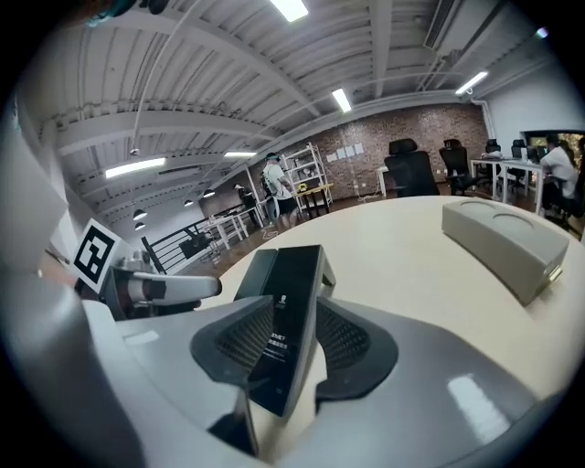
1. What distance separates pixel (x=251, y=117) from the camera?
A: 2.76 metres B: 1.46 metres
A
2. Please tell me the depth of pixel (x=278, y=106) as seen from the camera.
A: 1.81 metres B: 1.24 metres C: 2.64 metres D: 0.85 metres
C
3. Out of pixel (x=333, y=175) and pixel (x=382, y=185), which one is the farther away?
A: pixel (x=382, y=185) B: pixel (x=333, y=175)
B
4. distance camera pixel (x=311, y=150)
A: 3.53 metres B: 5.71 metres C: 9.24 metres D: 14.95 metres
A
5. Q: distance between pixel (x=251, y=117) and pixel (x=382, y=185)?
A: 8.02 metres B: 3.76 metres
B
